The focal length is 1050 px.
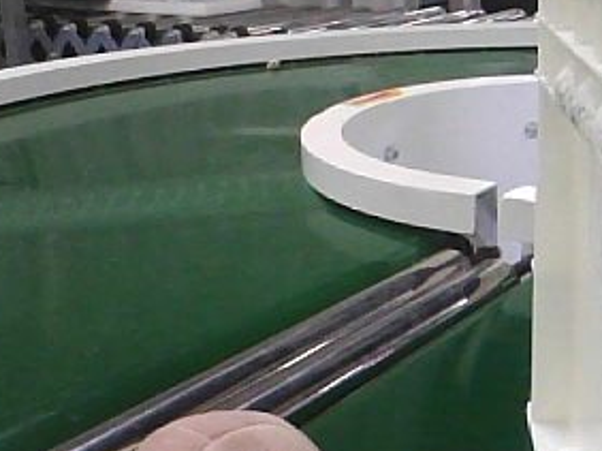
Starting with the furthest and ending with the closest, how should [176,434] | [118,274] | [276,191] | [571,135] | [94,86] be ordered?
[94,86]
[276,191]
[118,274]
[571,135]
[176,434]

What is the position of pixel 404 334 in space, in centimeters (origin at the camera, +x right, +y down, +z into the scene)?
(6.3, 6.7, 64.3)

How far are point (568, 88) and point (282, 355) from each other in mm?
301

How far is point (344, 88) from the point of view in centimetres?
141.7

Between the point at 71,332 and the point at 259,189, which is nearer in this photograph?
the point at 71,332

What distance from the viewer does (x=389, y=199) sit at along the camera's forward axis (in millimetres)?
842

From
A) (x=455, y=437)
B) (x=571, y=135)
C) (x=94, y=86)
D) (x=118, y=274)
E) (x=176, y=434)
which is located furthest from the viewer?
(x=94, y=86)

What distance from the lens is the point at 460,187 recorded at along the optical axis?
79.4cm

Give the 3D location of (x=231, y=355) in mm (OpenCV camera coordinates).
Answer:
(-41, 77, 629)

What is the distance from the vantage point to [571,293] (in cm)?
46.1

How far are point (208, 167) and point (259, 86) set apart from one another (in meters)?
0.438

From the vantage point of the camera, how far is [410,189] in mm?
821

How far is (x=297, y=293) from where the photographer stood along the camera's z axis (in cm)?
71.1

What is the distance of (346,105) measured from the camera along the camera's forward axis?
3.669 ft

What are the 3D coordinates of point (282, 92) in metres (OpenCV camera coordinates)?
(-0.024, -0.176, 1.419)

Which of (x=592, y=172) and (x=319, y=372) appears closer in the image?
(x=592, y=172)

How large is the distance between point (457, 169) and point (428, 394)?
0.592 metres

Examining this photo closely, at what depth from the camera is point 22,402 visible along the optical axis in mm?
590

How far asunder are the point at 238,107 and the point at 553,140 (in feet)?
3.017

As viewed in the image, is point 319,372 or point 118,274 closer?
point 319,372

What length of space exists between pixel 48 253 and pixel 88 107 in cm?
60.7

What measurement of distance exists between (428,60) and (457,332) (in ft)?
3.503

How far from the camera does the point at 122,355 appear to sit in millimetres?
637
